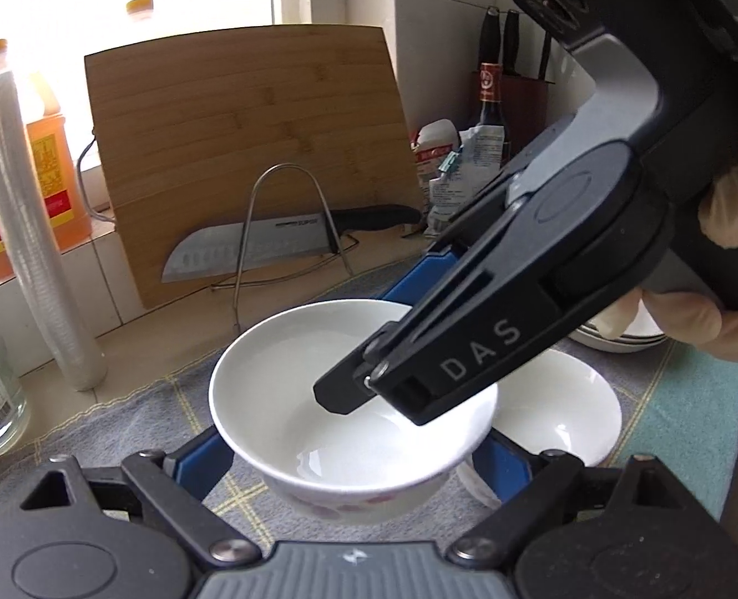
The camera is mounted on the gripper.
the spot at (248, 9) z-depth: 52.0 centimeters
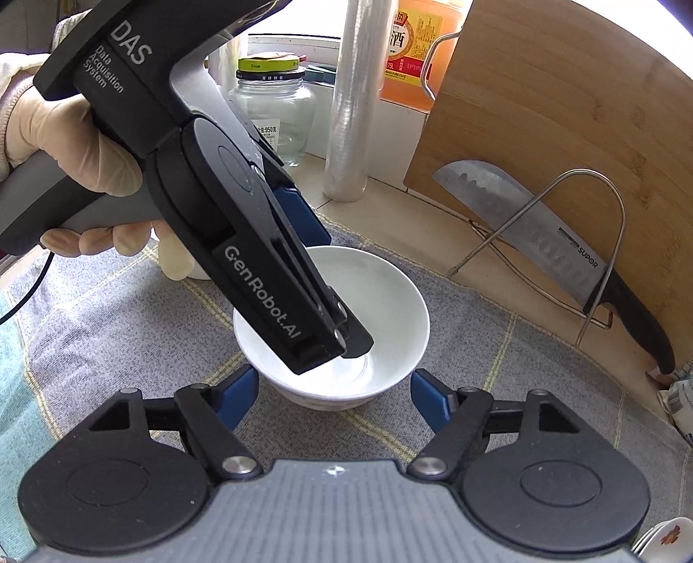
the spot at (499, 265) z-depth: 30.9 centimeters
